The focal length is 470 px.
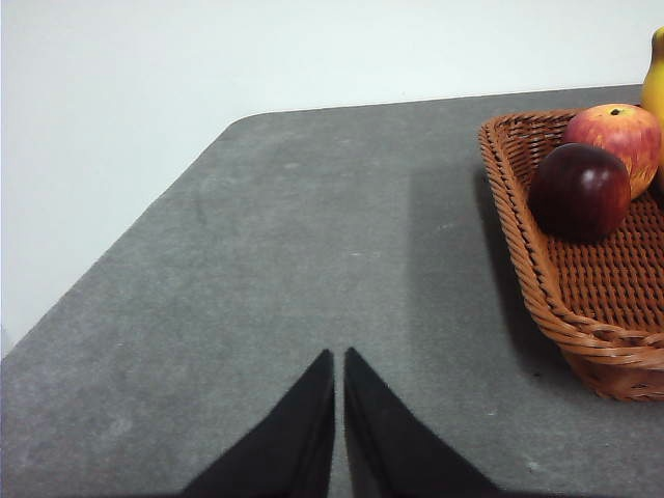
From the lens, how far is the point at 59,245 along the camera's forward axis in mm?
874

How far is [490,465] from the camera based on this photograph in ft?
0.713

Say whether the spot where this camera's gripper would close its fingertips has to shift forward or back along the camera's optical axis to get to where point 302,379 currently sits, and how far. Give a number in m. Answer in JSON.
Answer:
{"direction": "back", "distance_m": 0.020}

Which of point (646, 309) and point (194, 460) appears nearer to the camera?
point (194, 460)

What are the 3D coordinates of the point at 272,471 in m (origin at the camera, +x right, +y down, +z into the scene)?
(-0.010, 0.034, 0.072)

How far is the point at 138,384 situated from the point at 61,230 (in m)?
0.703

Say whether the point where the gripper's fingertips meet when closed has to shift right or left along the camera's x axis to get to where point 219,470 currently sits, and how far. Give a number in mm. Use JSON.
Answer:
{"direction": "left", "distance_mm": 19}

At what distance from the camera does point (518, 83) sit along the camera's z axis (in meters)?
0.672

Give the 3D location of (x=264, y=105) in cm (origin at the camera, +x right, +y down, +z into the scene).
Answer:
(-11.6, -22.2, 72.6)

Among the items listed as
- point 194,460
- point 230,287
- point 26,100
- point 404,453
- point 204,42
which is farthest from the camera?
point 26,100

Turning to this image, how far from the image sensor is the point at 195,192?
51.4 cm

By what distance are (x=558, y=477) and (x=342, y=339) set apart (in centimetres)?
13.6

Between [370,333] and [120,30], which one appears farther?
[120,30]

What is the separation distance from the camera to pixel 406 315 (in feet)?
1.009

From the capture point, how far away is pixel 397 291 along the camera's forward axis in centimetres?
33.1

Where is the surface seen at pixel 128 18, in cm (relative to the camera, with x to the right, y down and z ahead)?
(-30.7, -33.6, 68.7)

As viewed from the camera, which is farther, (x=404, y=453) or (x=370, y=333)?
(x=370, y=333)

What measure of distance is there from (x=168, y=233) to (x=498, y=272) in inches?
11.50

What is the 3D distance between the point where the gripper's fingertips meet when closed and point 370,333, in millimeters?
178

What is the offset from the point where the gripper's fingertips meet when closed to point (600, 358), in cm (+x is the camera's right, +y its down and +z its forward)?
(10.5, 1.5, 7.0)

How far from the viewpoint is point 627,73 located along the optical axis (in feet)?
2.135

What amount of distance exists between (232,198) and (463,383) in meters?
0.319

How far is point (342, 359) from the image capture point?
0.926 feet

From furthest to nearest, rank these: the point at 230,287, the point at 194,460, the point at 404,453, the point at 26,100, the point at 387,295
the point at 26,100
the point at 230,287
the point at 387,295
the point at 194,460
the point at 404,453

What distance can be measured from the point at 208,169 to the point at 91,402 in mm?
355

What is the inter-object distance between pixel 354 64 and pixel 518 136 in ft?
1.096

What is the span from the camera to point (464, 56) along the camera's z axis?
0.660m
